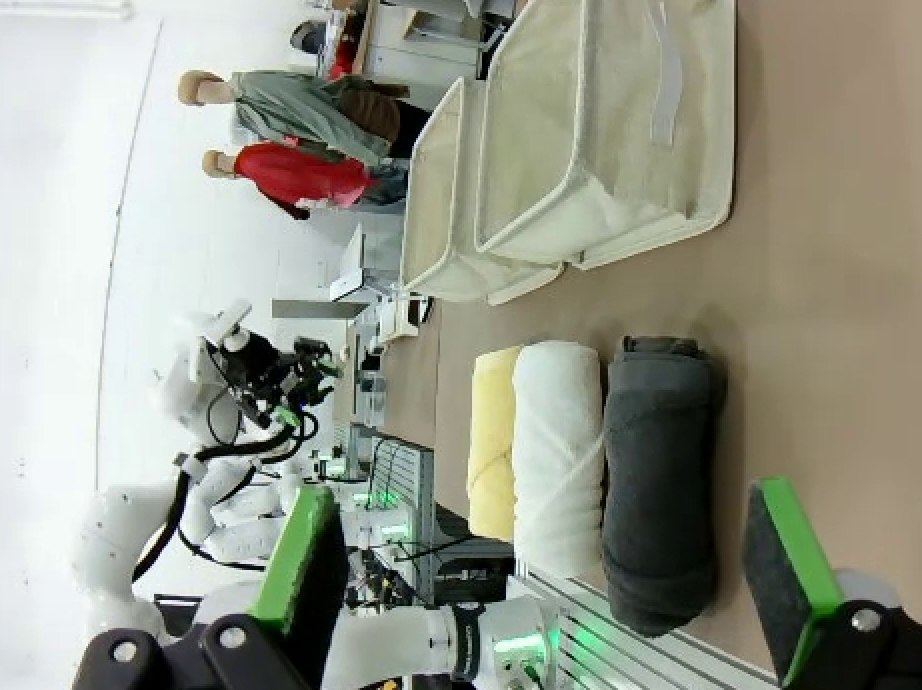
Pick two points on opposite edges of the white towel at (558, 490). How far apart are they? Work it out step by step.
Real size ≈ 21.2 cm
Edges: (558, 343), (558, 575)
Apparent size = 575 − 343 = 232 px
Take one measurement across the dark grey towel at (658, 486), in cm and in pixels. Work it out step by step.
Real size ≈ 7.2 cm
Edges: (608, 485), (708, 488)
Apparent size = √((708 − 608)² + (488 − 485)²) = 100 px
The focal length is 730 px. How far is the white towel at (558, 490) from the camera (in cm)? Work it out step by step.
Distance from the camera = focal length × real size ÷ apparent size = 730 × 21.2 ÷ 232 = 66.7 cm
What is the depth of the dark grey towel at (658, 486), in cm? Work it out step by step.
Distance from the camera = focal length × real size ÷ apparent size = 730 × 7.2 ÷ 100 = 52.6 cm
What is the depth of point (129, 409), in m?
4.718
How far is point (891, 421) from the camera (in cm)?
36.6
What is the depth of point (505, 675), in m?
1.037
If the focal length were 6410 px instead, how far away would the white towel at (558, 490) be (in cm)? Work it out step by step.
Distance from the camera = focal length × real size ÷ apparent size = 6410 × 21.2 ÷ 232 = 585.7 cm
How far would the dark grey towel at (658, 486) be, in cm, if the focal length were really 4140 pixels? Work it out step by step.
Distance from the camera = focal length × real size ÷ apparent size = 4140 × 7.2 ÷ 100 = 298.1 cm
